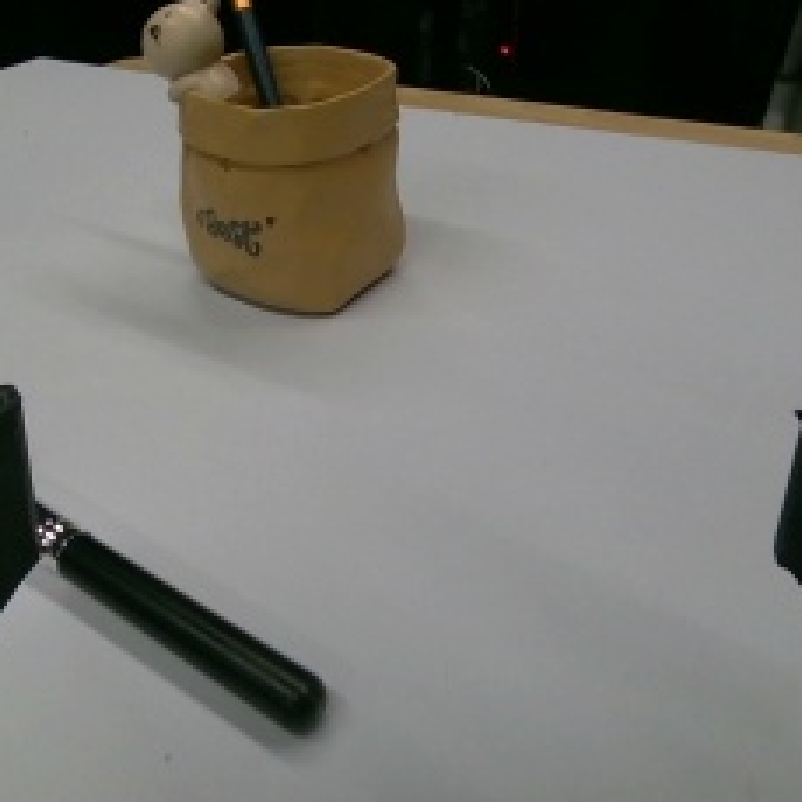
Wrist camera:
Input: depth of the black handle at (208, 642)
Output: The black handle at (208, 642) sits about 157 millimeters away.
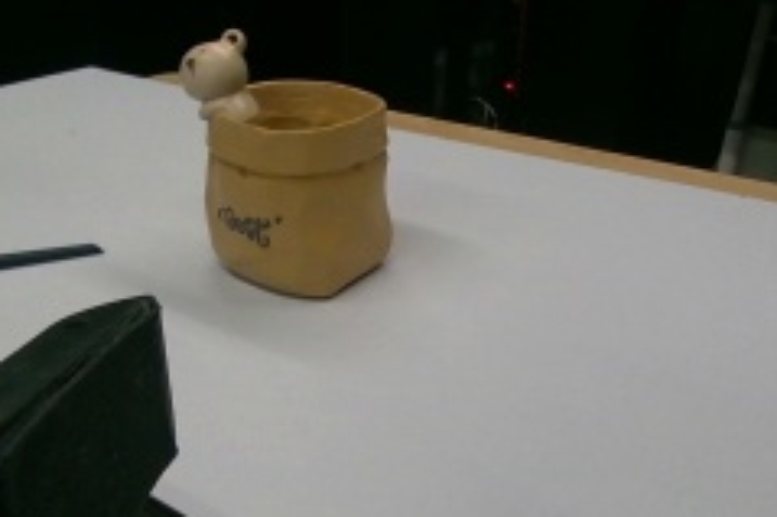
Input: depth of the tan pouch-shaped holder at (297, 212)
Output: The tan pouch-shaped holder at (297, 212) sits about 287 millimeters away.
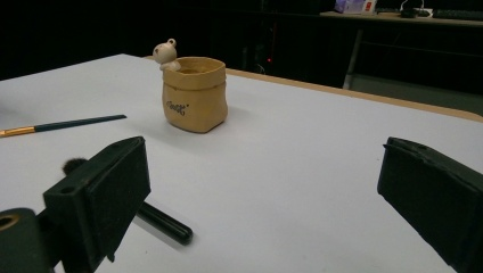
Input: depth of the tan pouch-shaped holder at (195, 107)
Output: The tan pouch-shaped holder at (195, 107) sits about 289 millimeters away.
